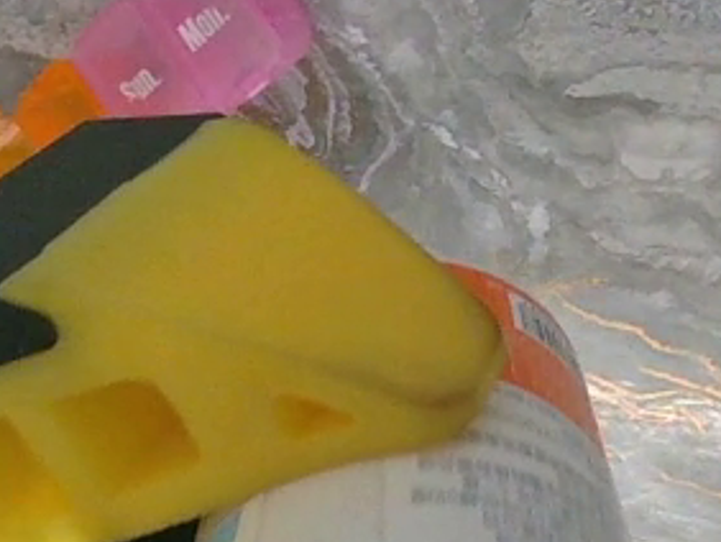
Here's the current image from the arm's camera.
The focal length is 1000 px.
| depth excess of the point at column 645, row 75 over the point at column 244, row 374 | 15 cm |
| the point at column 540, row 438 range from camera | 9 cm |
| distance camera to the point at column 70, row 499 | 9 cm |
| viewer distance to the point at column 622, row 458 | 27 cm |
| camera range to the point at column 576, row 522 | 8 cm |
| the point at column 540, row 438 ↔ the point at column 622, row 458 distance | 19 cm |
